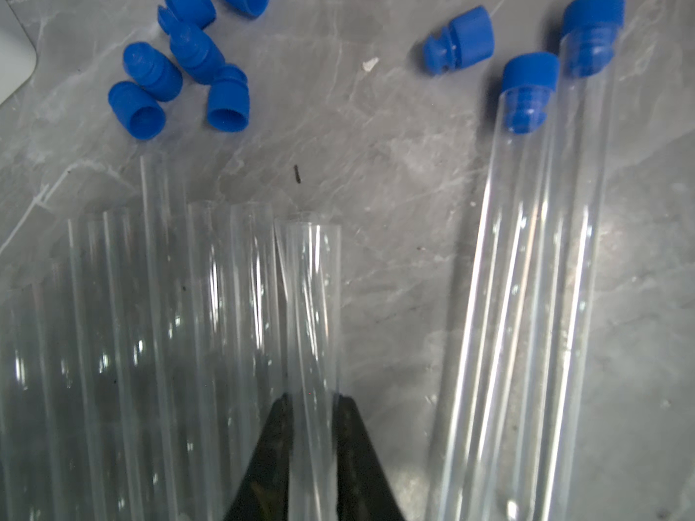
You're trying to reach the blue stopper at pixel x=530, y=78. Move left or right?
1. right
2. left
Answer: 1.
I need the approach-axis distance from the fingertips to the blue stopper at pixel x=530, y=78.
1. 0.026 m
2. 0.049 m
Answer: 2.
